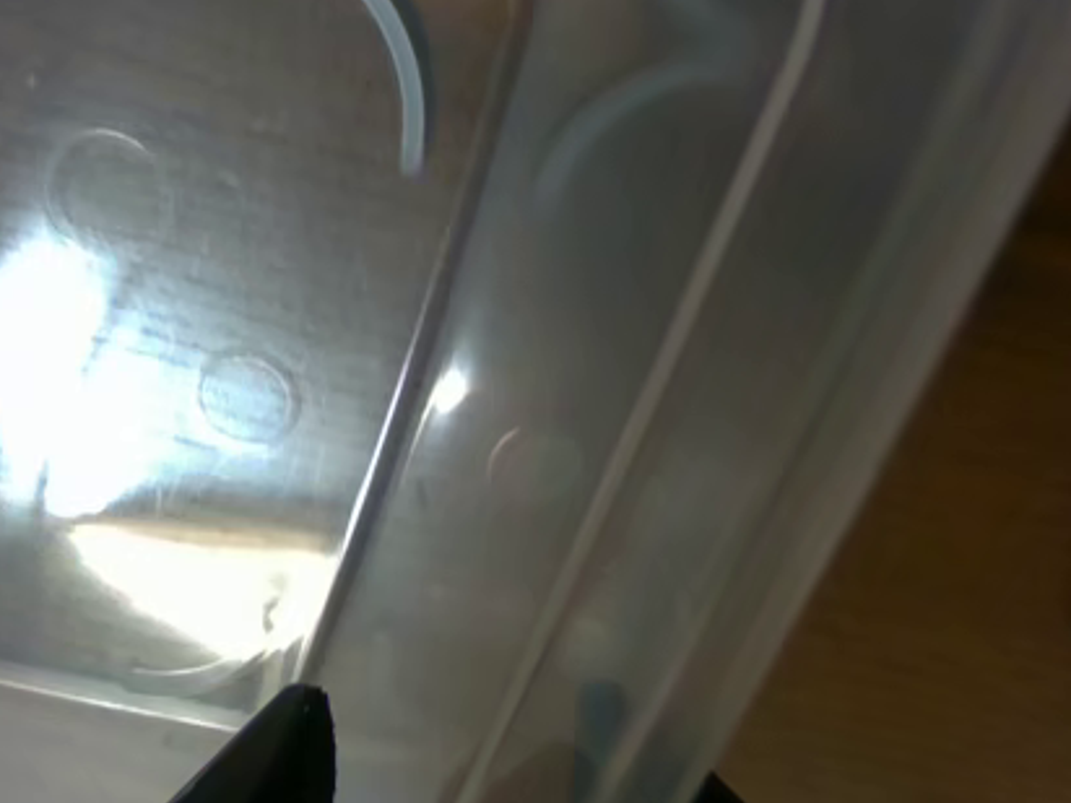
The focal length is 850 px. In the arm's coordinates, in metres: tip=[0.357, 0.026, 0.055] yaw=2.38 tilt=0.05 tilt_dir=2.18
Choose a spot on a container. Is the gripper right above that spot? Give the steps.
Container: pixel (256, 331)
Spot straight below the gripper: (425, 472)
Error right in the picture ≈ -0.028 m
Error up in the picture ≈ 0.027 m
Picture right, in the arm's axes = (cos(yaw), sin(yaw)) = (cos(2.38), sin(2.38)) = (-0.724, 0.690)
Picture up, in the arm's axes = (-sin(yaw), cos(yaw)) = (-0.690, -0.724)
Move = error right × picture right + error up × picture up = -0.028 × (-0.724, 0.690) + 0.027 × (-0.690, -0.724) = (0.002, -0.039) m
New position = tip + move = (0.357, 0.026) + (0.002, -0.039) = (0.359, -0.013) m
Length of the move = √(0.002² + (-0.039)²) = 0.039 m
Lined up (within 0.02 m)? 0.039 ≥ 0.02, so no
